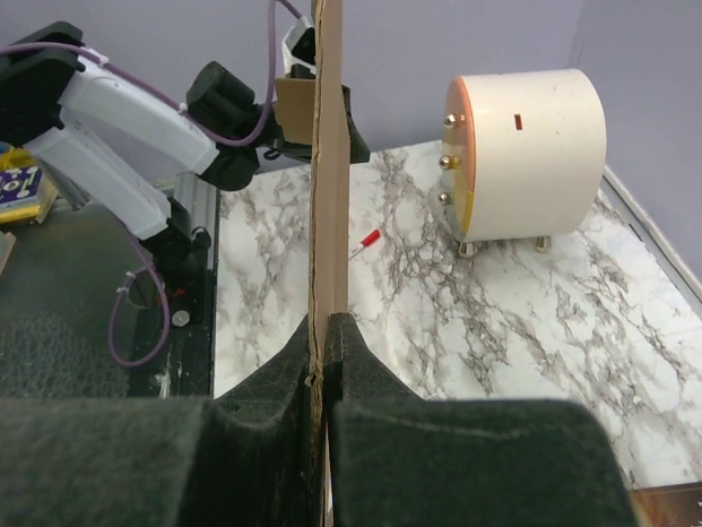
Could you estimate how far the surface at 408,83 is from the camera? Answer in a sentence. As far as I can tell, the surface at 408,83 is 87.1 centimetres from the camera.
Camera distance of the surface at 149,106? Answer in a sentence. As far as I can tell, the surface at 149,106 is 50.7 centimetres from the camera.
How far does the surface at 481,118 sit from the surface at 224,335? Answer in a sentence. From the surface at 224,335 to the surface at 481,118 it is 48.8 centimetres.
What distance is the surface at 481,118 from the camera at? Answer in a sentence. The z-distance from the camera to the surface at 481,118 is 56.1 centimetres.
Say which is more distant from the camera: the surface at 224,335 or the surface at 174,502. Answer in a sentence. Of the two, the surface at 224,335 and the surface at 174,502, the farther is the surface at 224,335.
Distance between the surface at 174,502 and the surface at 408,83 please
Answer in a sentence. The surface at 174,502 and the surface at 408,83 are 92.8 centimetres apart.
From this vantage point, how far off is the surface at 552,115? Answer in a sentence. In this image, the depth of the surface at 552,115 is roughly 55.8 centimetres.
